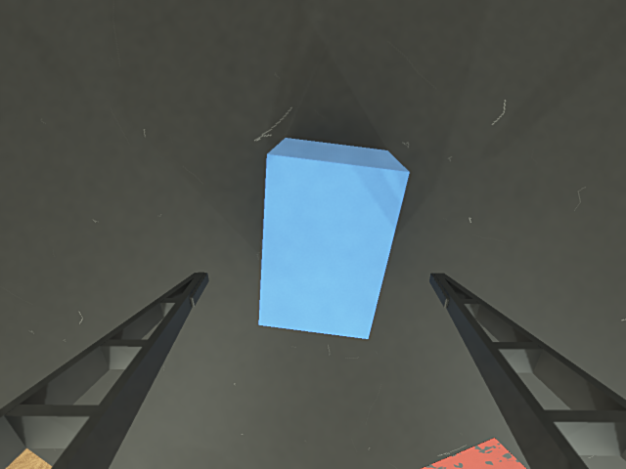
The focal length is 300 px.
[request] Please report the distance between the fingertips and the block.
[reply] 2.7 centimetres
[request] lateral/vertical alignment correction for the point at <9, 209>
[reply] left by 19.2 centimetres, up by 1.4 centimetres
[request] vertical gripper-frame offset to the point at <254, 31>?
[reply] up by 10.6 centimetres
[request] How far are the tips of the gripper jaws from the point at <12, 236>?
[reply] 20.5 centimetres
[request] What's the lateral misalignment of the point at <254, 31> relative to the jaws?
[reply] left by 3.1 centimetres
